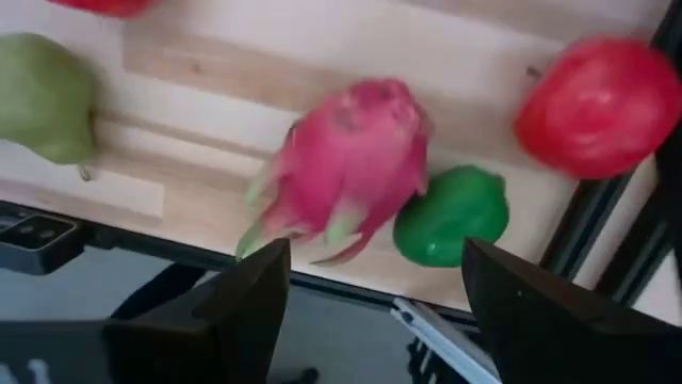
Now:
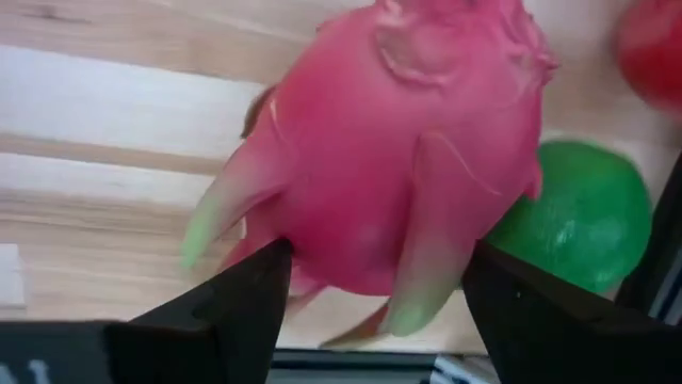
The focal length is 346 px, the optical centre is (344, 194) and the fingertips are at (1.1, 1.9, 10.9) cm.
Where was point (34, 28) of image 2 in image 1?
[189, 76]
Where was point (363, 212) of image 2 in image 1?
[325, 187]
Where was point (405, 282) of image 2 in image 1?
[333, 215]
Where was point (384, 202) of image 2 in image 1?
[333, 187]
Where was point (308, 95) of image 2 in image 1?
[307, 132]
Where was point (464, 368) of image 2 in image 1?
[412, 308]
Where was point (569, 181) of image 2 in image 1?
[458, 189]
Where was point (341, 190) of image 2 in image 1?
[315, 178]
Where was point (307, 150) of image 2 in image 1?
[304, 157]
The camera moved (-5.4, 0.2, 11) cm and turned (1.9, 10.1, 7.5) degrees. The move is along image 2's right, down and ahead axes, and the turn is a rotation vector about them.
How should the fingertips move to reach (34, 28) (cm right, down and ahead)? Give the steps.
In image 1: (189, 76)
Lens distortion: small
With the camera's turn undone = (189, 76) rotated by (-1.9, -10.1, -7.5) degrees = (95, 104)
Disparity in y = 104 − 28 = 76 px
Pixels from centre = 104 − 194 = -90 px
Depth = (focal length × move down − pixels from centre × move ahead) / disparity = (346 × 0.2 − (-90) × 11) / 76 = (69.2 − (-990)) / 76 = 1059.2 / 76 = 13.9 cm
Right of the camera ≈ -12.6 cm
Down from the camera ≈ -6.8 cm
From the fingertips = (right, down, depth) − fingertips = (-12.6, -6.8, 13.9) − (1.1, 1.9, 10.9) = (-13.7, -8.7, 3.0) cm
Between the fingers? no
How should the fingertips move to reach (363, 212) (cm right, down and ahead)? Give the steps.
In image 1: (325, 187)
Lens distortion: small
With the camera's turn undone = (325, 187) rotated by (-1.9, -10.1, -7.5) degrees = (263, 205)
Disparity in x = 263 − 363 = -100 px
Pixels from centre = 263 − 344 = -81 px
Depth = (focal length × move right − pixels from centre × move ahead) / disparity = (346 × (-5.4) − (-81) × 11) / (-100) = (-1868.4 − (-891)) / (-100) = -977.4 / (-100) = 9.8 cm
Right of the camera = (x − centre x) × depth / focal length = (363 − 344) × 9.8 / 346 = 0.5 cm
Down from the camera = (y − centre y) × depth / focal length = (212 − 194) × 9.8 / 346 = 0.5 cm
From the fingertips = (right, down, depth) − fingertips = (0.5, 0.5, 9.8) − (1.1, 1.9, 10.9) = (-0.6, -1.4, -1.1) cm
Between the fingers? maybe
